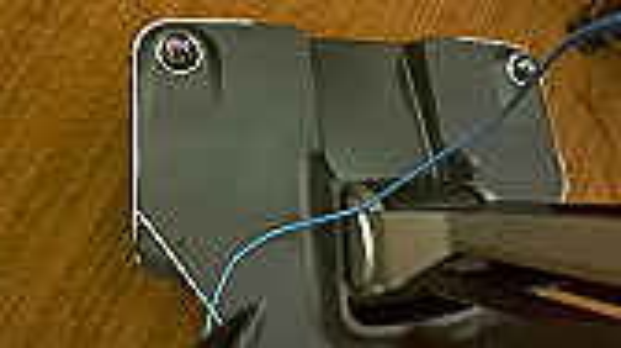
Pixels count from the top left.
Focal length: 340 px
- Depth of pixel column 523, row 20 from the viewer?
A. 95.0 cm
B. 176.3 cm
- A
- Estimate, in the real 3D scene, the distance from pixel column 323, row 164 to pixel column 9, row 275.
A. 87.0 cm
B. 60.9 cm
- B
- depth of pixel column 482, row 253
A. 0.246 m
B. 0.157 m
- A
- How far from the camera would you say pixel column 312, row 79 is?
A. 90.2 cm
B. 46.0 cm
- B
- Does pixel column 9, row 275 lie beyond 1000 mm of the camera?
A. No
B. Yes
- A
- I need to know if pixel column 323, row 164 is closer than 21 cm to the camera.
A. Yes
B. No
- B
